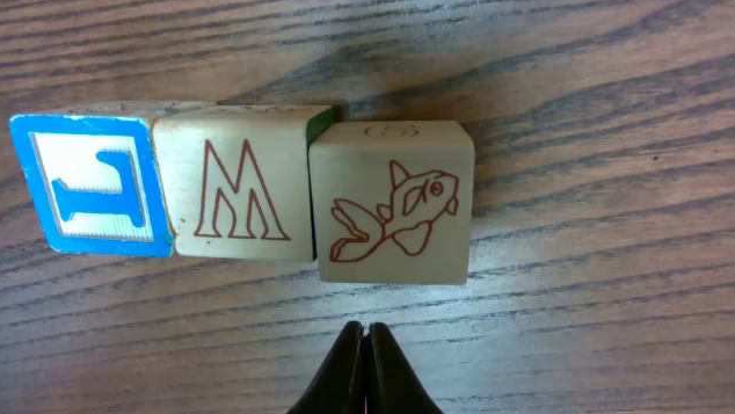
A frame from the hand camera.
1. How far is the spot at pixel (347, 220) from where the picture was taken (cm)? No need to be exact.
About 7 cm from the camera.
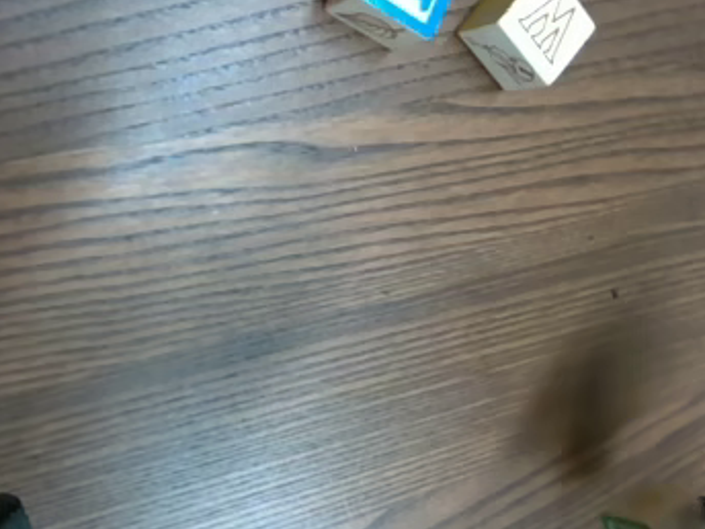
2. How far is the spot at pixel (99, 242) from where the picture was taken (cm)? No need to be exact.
About 22 cm from the camera.
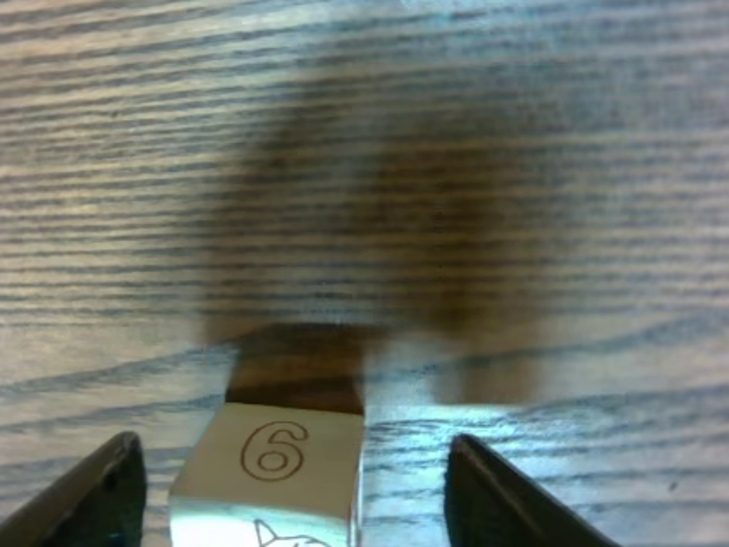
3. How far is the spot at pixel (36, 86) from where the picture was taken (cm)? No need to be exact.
About 10 cm from the camera.
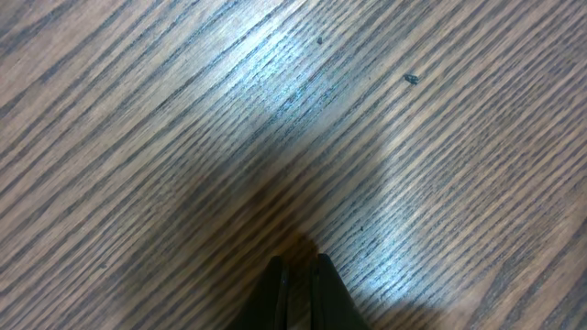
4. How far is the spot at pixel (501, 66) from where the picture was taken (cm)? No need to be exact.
About 10 cm from the camera.
